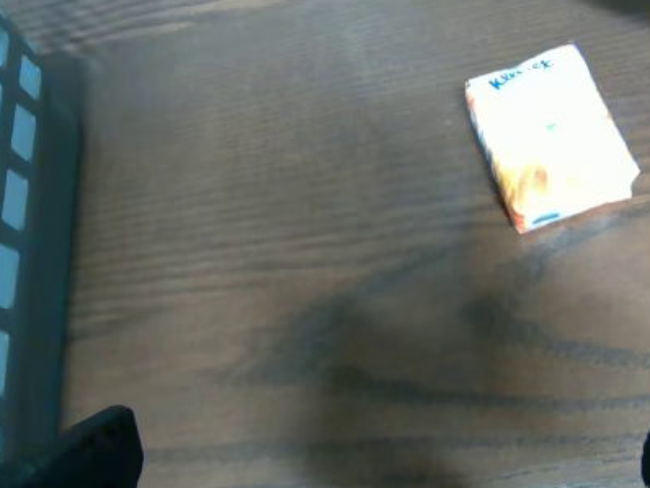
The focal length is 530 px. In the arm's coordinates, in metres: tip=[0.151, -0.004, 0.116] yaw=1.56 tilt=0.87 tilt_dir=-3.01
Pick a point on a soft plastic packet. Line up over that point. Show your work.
Soft plastic packet: pixel (567, 170)
Spot straight below the gripper: (437, 459)
Gap right in the picture ≈ 0.061 m
Gap up in the picture ≈ 0.114 m
Picture right, in the arm's axes = (cos(yaw), sin(yaw)) = (cos(1.56), sin(1.56)) = (0.011, 1.000)
Picture up, in the arm's axes = (-sin(yaw), cos(yaw)) = (-1.000, 0.011)
Move = gap right × picture right + gap up × picture up = 0.061 × (0.011, 1.000) + 0.114 × (-1.000, 0.011) = (-0.113, 0.062) m
Target = tip + move = (0.151, -0.004) + (-0.113, 0.062) = (0.038, 0.058) m
Distance to move = √((-0.113)² + 0.062²) = 0.129 m
Lined up before the move (within 0.02 m)? 0.129 ≥ 0.02, so no
